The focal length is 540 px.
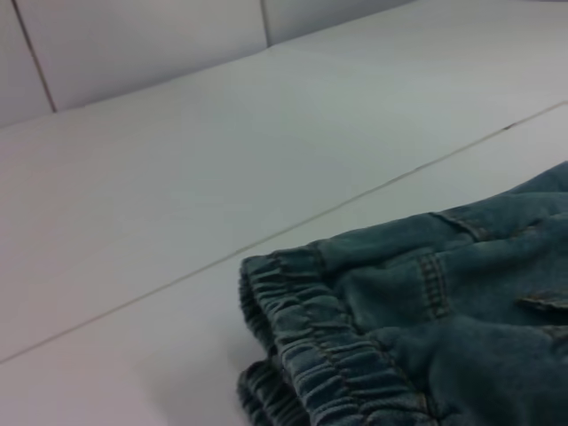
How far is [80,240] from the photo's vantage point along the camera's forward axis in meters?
0.452

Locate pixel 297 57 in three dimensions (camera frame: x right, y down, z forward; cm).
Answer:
(3.3, -26.2, 89.8)

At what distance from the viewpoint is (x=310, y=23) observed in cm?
105.0

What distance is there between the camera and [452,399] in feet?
0.756

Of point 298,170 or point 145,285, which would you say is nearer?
point 145,285

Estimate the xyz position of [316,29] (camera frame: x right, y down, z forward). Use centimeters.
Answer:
(7.5, -36.4, 106.2)

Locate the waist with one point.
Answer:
(329, 355)

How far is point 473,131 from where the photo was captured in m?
0.511

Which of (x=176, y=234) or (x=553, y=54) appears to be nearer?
(x=176, y=234)

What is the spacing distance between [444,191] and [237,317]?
0.646 feet

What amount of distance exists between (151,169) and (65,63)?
375 mm

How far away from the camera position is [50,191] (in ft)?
1.836

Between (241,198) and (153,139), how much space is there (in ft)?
0.752

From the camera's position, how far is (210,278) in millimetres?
371

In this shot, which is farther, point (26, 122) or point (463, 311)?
point (26, 122)

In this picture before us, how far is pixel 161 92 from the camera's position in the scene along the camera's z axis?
33.22 inches

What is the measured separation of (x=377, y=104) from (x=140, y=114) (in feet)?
1.095

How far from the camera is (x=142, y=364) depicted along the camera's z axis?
308 millimetres
